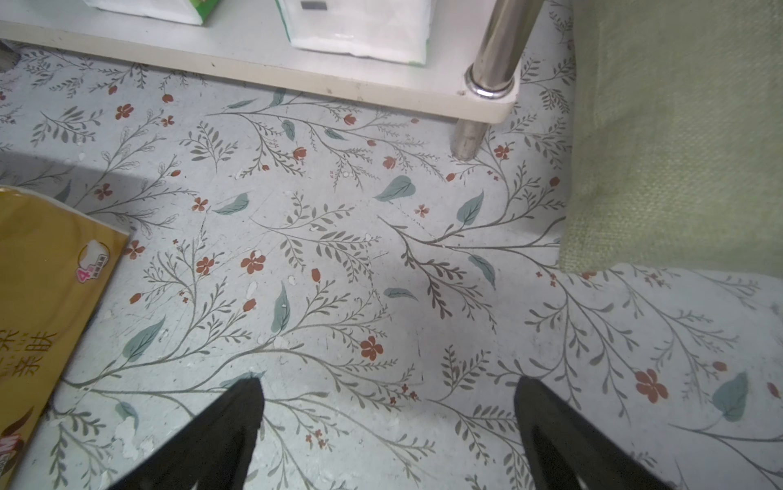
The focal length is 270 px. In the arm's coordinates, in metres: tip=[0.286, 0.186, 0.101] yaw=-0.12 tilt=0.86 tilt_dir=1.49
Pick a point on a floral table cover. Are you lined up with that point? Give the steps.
Floral table cover: pixel (338, 264)
Where the gripper would land if lowered vertically: (394, 382)
Error right in the picture: about -0.041 m
Error up in the picture: about 0.075 m
Picture right, in the arm's axes = (cos(yaw), sin(yaw)) = (cos(-0.12), sin(-0.12)) = (0.993, -0.120)
Picture up, in the arm's axes = (-sin(yaw), cos(yaw)) = (0.120, 0.993)
Move = error right * picture right + error up * picture up = -0.041 * (0.993, -0.120) + 0.075 * (0.120, 0.993) = (-0.032, 0.079) m
Target = tip + move = (0.286, 0.186) + (-0.032, 0.079) = (0.254, 0.265) m
Length of the move = sqrt((-0.032)^2 + 0.079^2) = 0.085 m
Lined up (within 0.02 m)? 0.085 >= 0.02, so no
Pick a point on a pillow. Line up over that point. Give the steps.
Pillow: pixel (678, 155)
Where the gripper would land if lowered vertically: (394, 382)
Error right in the picture: about 0.129 m
Error up in the picture: about 0.091 m
Picture right, in the arm's axes = (cos(yaw), sin(yaw)) = (cos(-0.12), sin(-0.12)) = (0.993, -0.120)
Picture up, in the arm's axes = (-sin(yaw), cos(yaw)) = (0.120, 0.993)
Move = error right * picture right + error up * picture up = 0.129 * (0.993, -0.120) + 0.091 * (0.120, 0.993) = (0.139, 0.075) m
Target = tip + move = (0.286, 0.186) + (0.139, 0.075) = (0.425, 0.261) m
Length of the move = sqrt(0.139^2 + 0.075^2) = 0.158 m
Already lined up (within 0.02 m)? 0.158 >= 0.02, so no
